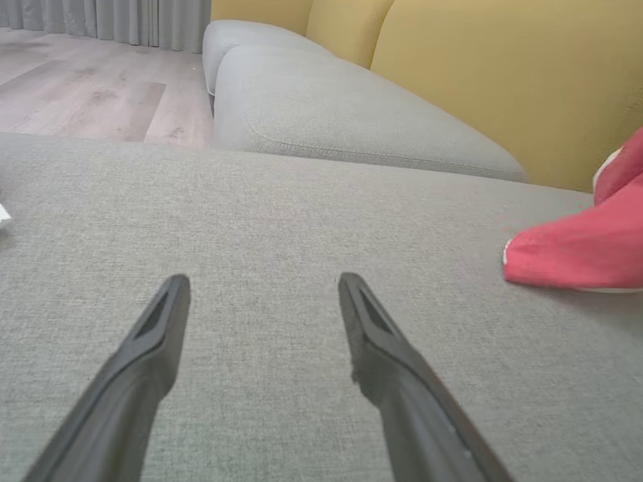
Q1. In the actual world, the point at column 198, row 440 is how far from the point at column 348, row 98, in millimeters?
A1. Approx. 757 mm.

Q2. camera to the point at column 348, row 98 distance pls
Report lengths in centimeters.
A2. Approx. 79.1 cm.

